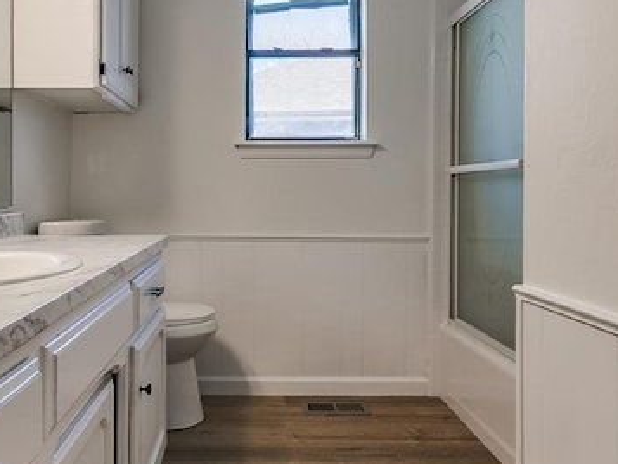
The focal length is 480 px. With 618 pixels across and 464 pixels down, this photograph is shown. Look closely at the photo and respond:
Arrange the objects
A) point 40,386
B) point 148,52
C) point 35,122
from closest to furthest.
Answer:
point 40,386, point 35,122, point 148,52

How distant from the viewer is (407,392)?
2463 mm

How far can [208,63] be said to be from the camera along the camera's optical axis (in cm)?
224

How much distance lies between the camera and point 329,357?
7.96 feet

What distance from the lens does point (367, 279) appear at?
2424 mm

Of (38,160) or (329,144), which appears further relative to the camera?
(329,144)

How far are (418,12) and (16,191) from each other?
6.40ft

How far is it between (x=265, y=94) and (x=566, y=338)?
179 centimetres

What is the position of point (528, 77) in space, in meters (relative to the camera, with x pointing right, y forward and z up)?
(0.47, 1.09, 0.34)

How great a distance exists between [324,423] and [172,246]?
1030 millimetres

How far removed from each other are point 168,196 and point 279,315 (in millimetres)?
789

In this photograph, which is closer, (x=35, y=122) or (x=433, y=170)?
(x=35, y=122)

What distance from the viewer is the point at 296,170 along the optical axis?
92.2 inches

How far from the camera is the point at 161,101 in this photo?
2.23m

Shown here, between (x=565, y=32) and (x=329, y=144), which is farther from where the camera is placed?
(x=329, y=144)

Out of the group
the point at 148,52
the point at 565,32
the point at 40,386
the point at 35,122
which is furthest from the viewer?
the point at 148,52

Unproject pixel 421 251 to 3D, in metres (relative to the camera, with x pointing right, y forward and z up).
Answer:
(0.52, 2.44, -0.08)

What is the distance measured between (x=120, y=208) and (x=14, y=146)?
67 cm

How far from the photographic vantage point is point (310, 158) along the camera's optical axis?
2.34 m

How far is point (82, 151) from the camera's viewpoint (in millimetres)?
2199

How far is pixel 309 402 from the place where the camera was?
234cm

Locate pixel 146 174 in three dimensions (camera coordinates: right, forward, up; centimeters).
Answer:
(-80, 225, 29)

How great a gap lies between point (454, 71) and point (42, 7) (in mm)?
1786
